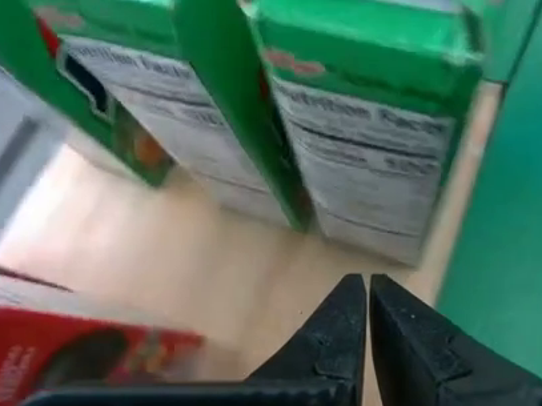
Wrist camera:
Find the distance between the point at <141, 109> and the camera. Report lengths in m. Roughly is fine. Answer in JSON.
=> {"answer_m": 0.12}
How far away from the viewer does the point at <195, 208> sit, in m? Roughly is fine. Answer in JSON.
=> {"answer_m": 0.20}
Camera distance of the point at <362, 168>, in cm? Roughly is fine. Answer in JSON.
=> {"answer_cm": 10}
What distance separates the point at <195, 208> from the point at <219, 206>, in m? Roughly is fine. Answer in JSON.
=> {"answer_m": 0.01}
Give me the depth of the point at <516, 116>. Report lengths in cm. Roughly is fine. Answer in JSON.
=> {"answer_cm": 22}
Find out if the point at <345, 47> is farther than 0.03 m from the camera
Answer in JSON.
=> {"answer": true}
